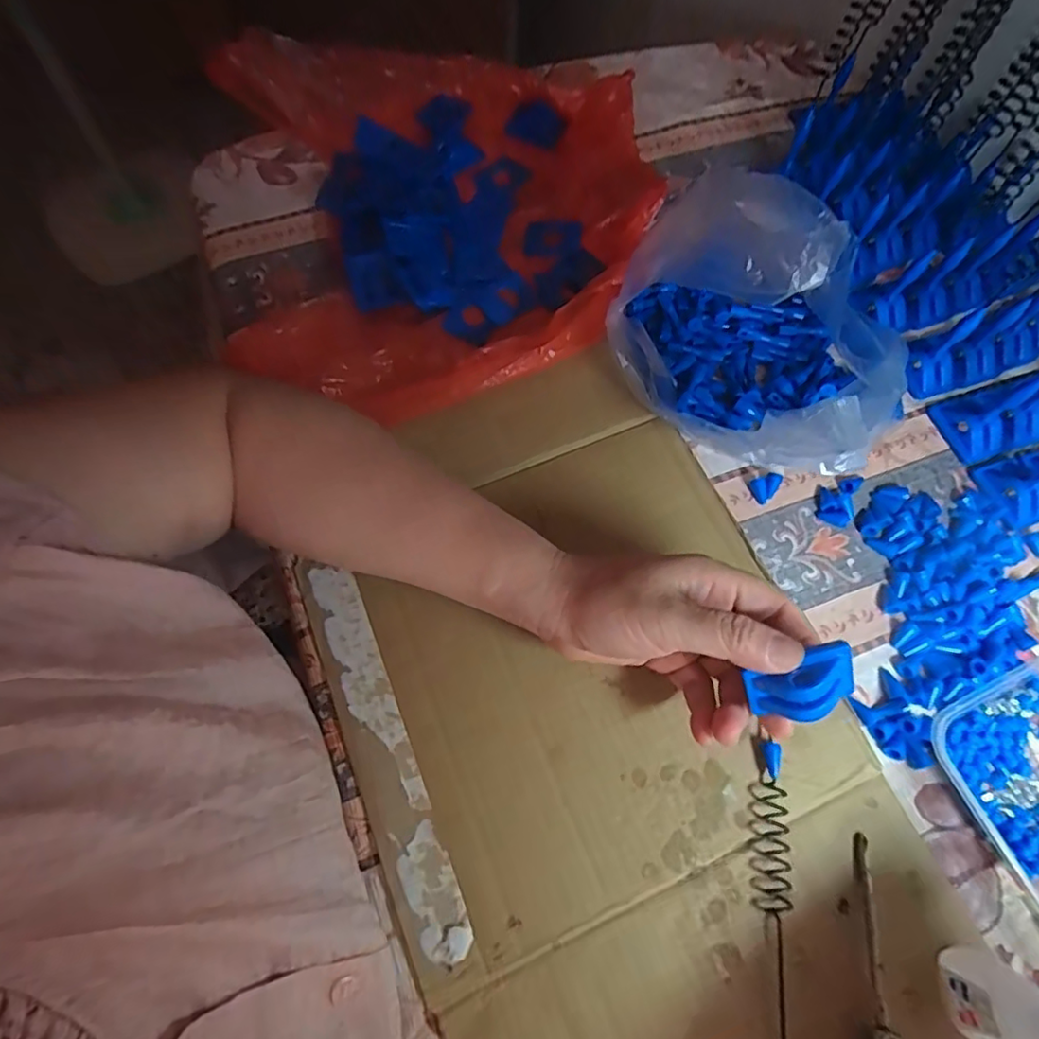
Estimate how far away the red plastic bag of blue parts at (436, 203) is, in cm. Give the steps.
Edge pixels: (207, 70), (631, 73)
Actual span ~ 31.8 cm
Span in the image = sqrt((631 - 207)**2 + (73 - 70)**2) = 424 px
Focal length ~ 590 px
Depth = focal length * actual span / span in the image = 590 * 31.8 / 424 = 44.2 cm
